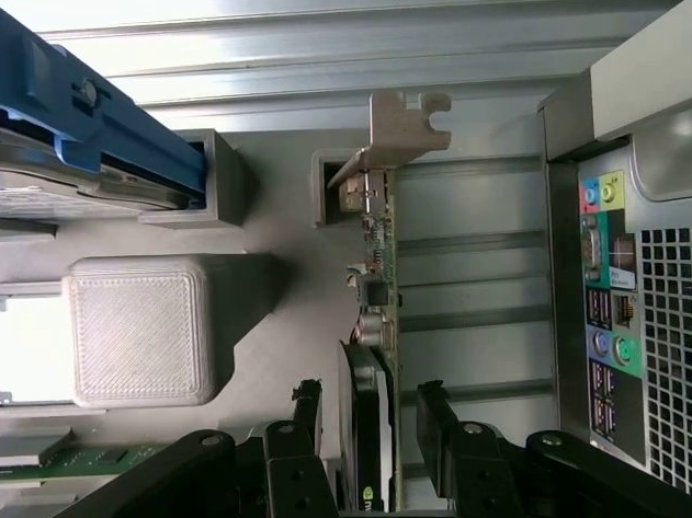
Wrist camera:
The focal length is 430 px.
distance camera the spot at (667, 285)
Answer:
Approx. 6.2 inches.
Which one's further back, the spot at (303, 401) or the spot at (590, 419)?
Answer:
The spot at (590, 419).
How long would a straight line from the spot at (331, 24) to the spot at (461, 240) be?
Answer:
Approx. 5.1 inches.
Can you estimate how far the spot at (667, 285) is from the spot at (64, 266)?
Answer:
Approx. 10.5 inches.
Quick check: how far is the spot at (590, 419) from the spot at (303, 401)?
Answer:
Approx. 6.3 inches.
